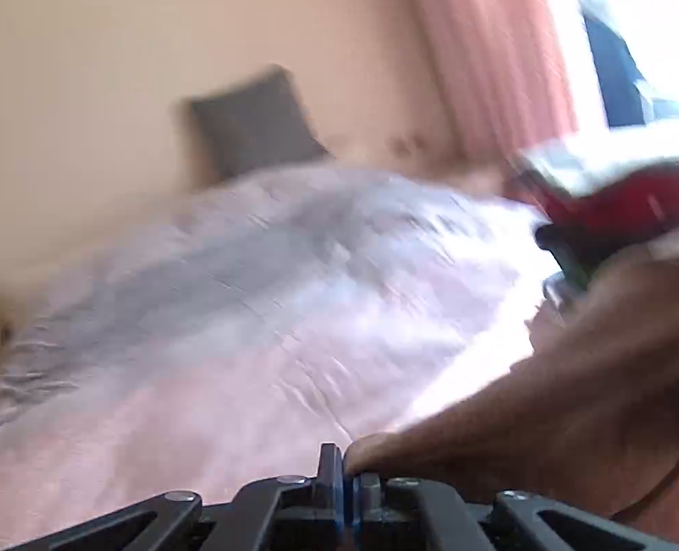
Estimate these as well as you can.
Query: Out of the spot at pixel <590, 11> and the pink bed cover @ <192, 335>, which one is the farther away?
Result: the spot at pixel <590, 11>
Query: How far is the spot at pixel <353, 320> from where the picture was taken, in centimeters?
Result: 92.2 cm
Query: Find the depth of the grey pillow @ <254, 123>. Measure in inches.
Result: 71.4 in
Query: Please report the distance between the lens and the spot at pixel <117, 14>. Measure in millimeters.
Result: 1656 mm
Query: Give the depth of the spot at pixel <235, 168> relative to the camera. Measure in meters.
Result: 1.770 m
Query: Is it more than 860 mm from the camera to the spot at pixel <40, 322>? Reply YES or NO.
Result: YES
